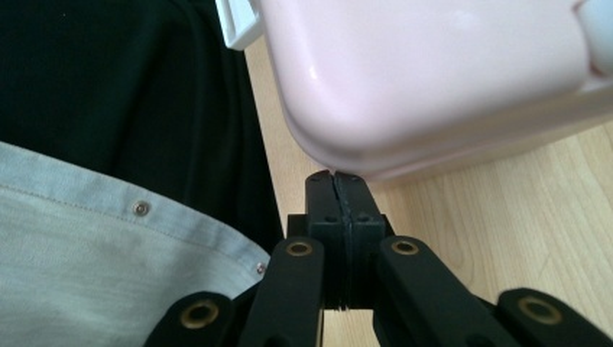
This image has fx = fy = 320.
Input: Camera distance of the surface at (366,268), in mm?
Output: 81 millimeters.
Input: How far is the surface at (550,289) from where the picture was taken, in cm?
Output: Close to 19.9 centimeters.
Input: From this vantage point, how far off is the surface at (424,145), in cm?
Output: 10.8 centimeters.
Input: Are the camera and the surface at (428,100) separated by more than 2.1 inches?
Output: Yes
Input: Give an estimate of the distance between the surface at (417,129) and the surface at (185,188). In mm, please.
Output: roughly 186 millimeters
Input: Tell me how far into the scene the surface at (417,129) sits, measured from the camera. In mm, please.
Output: I'd estimate 102 millimeters.
